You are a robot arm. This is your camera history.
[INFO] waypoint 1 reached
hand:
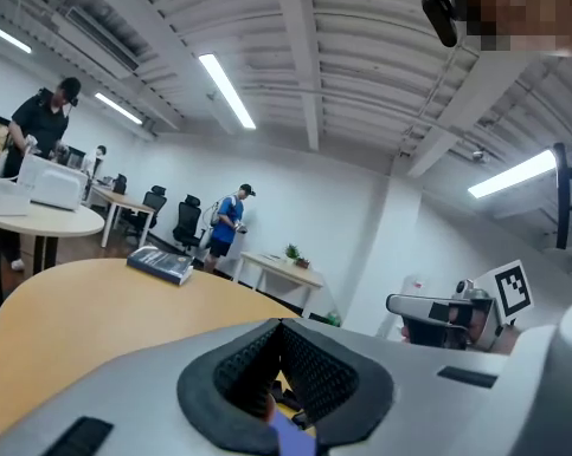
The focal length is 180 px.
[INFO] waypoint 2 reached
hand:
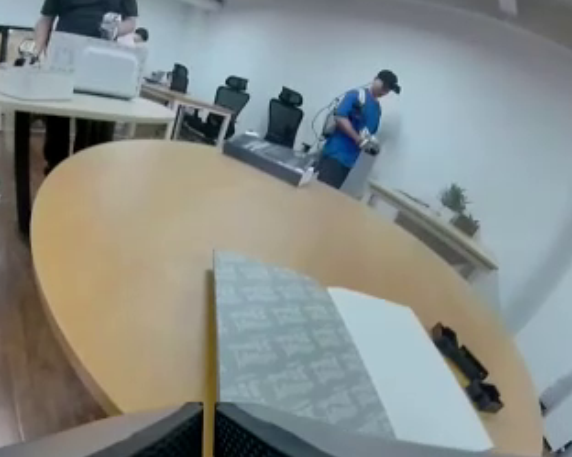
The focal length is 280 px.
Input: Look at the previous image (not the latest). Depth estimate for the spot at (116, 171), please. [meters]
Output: 3.73 m
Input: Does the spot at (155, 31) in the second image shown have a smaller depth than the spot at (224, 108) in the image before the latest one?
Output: no
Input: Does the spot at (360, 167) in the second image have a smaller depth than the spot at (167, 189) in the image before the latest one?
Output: yes
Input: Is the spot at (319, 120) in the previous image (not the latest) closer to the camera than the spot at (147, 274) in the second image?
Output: no
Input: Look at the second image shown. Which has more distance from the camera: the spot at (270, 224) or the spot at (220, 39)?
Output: the spot at (220, 39)
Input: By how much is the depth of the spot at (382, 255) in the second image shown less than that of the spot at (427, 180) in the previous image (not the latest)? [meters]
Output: 1.97 m
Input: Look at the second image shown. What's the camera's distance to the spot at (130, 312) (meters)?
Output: 0.18 m
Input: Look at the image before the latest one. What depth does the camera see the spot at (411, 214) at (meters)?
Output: 2.43 m
